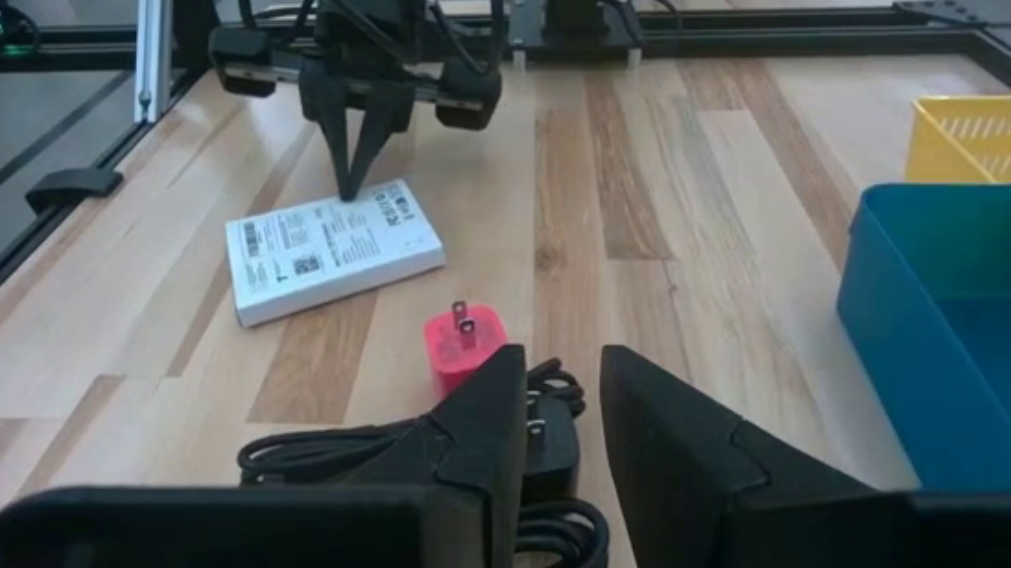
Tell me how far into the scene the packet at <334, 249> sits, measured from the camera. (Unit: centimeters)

The depth is 35.0 centimeters.

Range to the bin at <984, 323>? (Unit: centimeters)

Approximately 30.8 centimeters.

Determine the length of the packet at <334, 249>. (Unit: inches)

Approximately 4.6 inches.

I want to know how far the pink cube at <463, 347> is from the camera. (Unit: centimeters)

The depth is 25.9 centimeters.

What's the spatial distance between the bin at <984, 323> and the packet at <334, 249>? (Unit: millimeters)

About 352 millimeters, straight-line.

